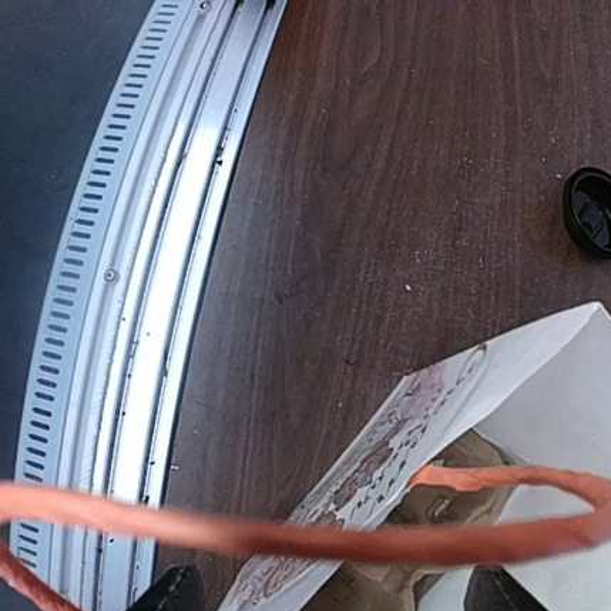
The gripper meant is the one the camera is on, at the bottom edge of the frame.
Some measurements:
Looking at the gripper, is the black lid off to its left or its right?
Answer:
right
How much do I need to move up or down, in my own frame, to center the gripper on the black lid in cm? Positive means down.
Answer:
-3.4
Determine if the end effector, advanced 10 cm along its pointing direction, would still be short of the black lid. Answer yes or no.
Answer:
yes
